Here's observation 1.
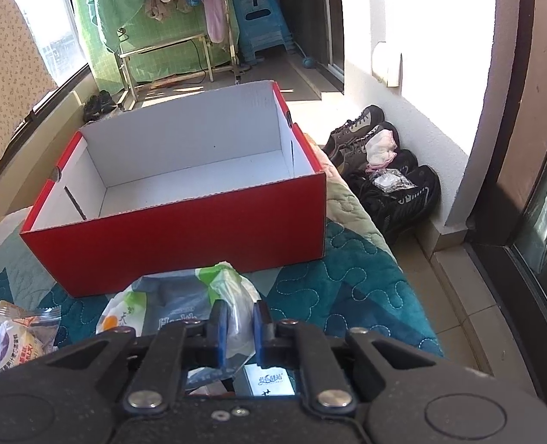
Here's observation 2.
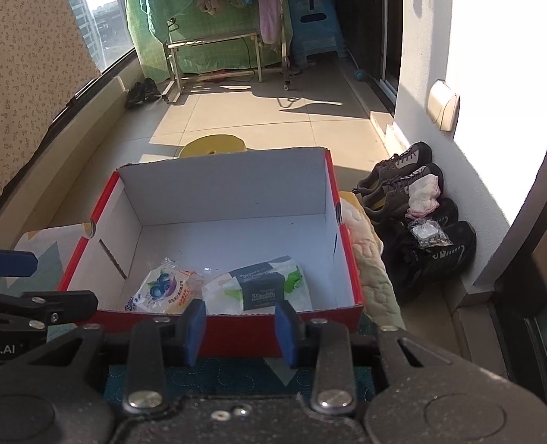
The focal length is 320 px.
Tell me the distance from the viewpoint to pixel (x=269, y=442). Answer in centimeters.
4.5
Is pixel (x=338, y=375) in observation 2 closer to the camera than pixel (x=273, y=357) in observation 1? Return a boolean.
True
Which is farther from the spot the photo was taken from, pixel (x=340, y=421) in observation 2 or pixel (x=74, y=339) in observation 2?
pixel (x=74, y=339) in observation 2
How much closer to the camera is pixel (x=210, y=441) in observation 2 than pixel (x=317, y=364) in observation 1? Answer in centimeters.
2.7
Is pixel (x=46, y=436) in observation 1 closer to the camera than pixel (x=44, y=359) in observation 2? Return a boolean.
True
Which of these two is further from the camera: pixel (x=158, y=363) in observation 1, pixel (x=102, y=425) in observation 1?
pixel (x=158, y=363) in observation 1
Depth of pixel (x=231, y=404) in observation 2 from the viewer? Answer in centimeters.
5.5
